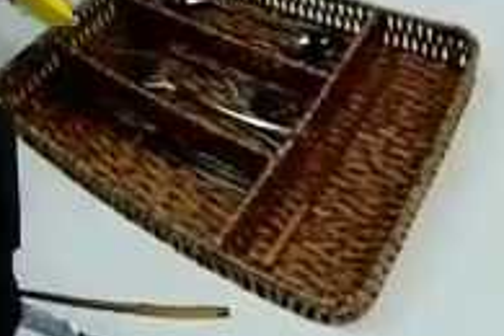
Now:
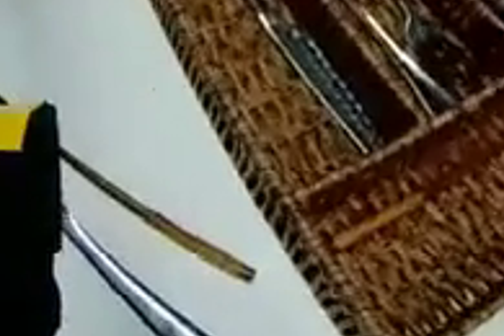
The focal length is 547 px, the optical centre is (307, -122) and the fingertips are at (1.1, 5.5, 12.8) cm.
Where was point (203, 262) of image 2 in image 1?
[187, 321]
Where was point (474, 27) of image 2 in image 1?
[281, 72]
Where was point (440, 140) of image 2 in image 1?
[298, 162]
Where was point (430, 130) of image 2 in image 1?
[279, 158]
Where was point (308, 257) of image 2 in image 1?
[252, 280]
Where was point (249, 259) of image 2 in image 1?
[217, 302]
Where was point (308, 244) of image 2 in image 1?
[247, 272]
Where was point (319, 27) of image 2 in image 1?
[174, 124]
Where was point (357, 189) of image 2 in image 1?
[259, 221]
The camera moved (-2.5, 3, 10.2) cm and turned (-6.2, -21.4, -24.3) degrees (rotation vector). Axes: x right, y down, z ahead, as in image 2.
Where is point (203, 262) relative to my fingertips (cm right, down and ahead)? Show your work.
In image 1: (187, 321)
Lens distortion: too large to triangulate
Depth ≈ 22.2 cm
Right of the camera ≈ -5.2 cm
Down from the camera ≈ 19.5 cm
From the fingertips = (right, down, depth) − fingertips = (-5.2, 19.5, 22.2) − (1.1, 5.5, 12.8) = (-6.3, 14.0, 9.4) cm
Is that point where the fingertips would close? no
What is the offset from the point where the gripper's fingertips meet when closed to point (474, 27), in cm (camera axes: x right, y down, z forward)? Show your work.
In image 1: (281, 72)
Lens distortion: too large to triangulate
Depth ≈ 33.3 cm
Right of the camera ≈ 10.8 cm
Down from the camera ≈ 9.6 cm
From the fingertips = (right, down, depth) − fingertips = (10.8, 9.6, 33.3) − (1.1, 5.5, 12.8) = (9.7, 4.1, 20.5) cm
Is that point where the fingertips would close? no
